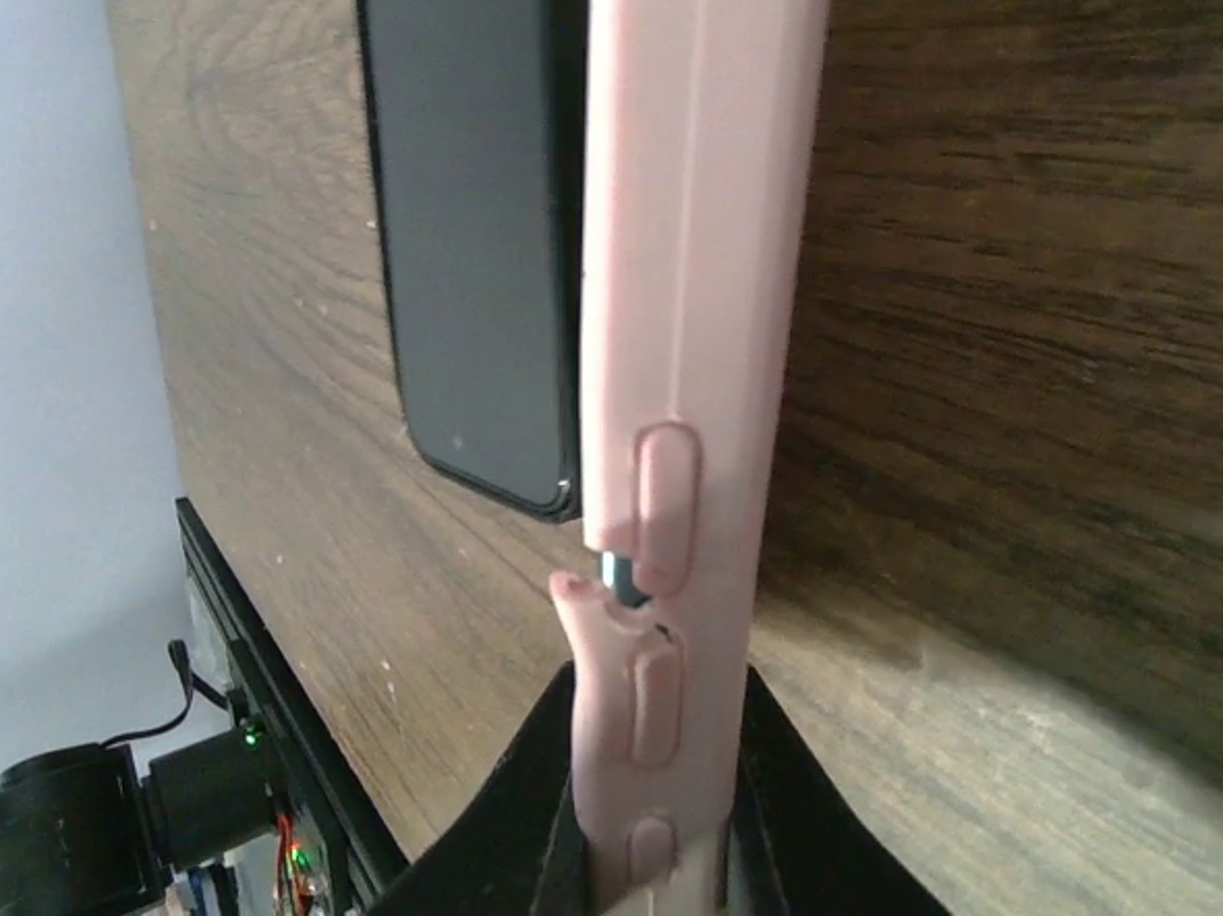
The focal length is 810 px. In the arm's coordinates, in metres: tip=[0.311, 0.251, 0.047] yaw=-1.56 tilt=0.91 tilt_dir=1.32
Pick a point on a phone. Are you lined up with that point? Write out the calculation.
Phone: at (471, 9)
Going straight down, the gripper lands at: (844, 624)
Error right in the image ≈ -0.077 m
Error up in the image ≈ 0.093 m
Image right, in the arm's axes = (cos(yaw), sin(yaw)) = (cos(-1.56), sin(-1.56)) = (0.011, -1.000)
Image up, in the arm's axes = (-sin(yaw), cos(yaw)) = (1.000, 0.011)
Move = error right * image right + error up * image up = -0.077 * (0.011, -1.000) + 0.093 * (1.000, 0.011) = (0.092, 0.078) m
Goal = tip + move = (0.311, 0.251) + (0.092, 0.078) = (0.403, 0.329) m
Length of the move = sqrt(0.092^2 + 0.078^2) = 0.121 m
Lined up (within 0.02 m)? 0.121 >= 0.02, so no
